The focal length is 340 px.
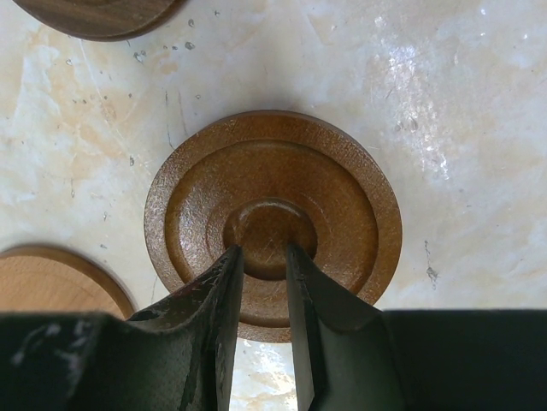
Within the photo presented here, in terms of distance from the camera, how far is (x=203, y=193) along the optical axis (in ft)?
0.467

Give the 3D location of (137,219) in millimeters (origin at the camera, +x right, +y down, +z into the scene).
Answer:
(-64, 5, 158)

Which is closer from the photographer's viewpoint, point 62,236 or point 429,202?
point 429,202

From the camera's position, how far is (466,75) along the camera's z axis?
0.119 m

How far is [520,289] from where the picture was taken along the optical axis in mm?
151

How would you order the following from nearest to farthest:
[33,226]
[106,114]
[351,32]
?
1. [351,32]
2. [106,114]
3. [33,226]

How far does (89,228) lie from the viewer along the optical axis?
0.533 feet

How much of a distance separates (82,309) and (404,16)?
0.657 ft

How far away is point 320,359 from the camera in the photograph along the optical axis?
66 millimetres

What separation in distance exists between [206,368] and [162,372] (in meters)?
0.022

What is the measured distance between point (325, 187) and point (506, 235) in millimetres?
81

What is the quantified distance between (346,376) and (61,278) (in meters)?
0.168

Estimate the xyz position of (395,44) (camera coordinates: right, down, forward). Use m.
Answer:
(0.043, -0.058, 0.117)

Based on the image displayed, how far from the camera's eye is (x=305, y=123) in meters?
0.125

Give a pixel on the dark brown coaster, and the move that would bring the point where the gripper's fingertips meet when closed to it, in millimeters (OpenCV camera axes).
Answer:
[333,206], offset (29, -21, -8)

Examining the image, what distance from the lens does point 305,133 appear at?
127 millimetres

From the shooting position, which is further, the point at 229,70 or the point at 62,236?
the point at 62,236

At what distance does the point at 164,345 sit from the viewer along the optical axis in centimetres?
4.4
